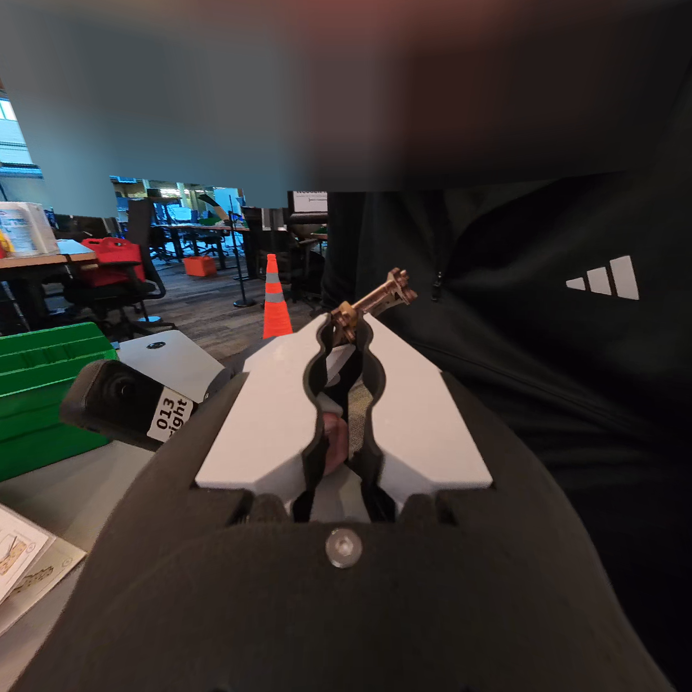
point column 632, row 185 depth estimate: 170 mm
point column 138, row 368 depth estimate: 532 mm
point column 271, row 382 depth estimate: 90 mm
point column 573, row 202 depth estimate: 190 mm
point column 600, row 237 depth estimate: 183 mm
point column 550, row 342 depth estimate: 212 mm
